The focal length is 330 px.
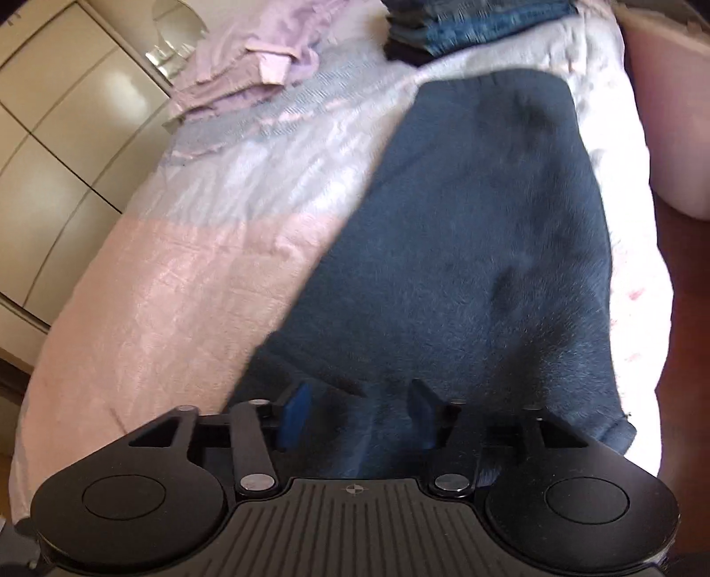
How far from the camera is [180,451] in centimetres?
6.1

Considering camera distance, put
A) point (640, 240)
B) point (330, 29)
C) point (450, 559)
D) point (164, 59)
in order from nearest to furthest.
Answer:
point (450, 559), point (640, 240), point (330, 29), point (164, 59)

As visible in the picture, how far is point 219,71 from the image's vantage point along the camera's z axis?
27.42 inches

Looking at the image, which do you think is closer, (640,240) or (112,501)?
(112,501)

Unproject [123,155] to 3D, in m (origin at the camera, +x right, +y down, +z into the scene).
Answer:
(-1.314, -0.843, 1.364)

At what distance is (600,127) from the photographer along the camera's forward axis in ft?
0.727

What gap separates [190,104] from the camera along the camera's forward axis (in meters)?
0.865

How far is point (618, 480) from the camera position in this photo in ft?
0.147

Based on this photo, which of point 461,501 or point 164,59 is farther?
point 164,59

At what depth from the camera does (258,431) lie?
3.11 inches

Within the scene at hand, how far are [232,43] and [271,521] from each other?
96.9cm

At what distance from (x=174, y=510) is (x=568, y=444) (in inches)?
3.40

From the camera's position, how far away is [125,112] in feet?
4.157

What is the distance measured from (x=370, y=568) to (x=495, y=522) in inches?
0.87

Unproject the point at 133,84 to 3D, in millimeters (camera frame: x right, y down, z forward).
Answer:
(-1264, -1246, 1212)

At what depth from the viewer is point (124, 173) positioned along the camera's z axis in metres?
1.410

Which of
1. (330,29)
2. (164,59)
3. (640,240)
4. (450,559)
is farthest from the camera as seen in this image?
(164,59)

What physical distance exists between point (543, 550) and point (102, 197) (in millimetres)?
2089

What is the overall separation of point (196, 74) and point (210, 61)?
110 millimetres

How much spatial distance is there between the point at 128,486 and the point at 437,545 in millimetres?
57

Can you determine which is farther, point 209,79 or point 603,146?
point 209,79

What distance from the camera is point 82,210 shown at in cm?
131.6

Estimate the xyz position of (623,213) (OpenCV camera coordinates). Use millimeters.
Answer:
(200, -71, 185)
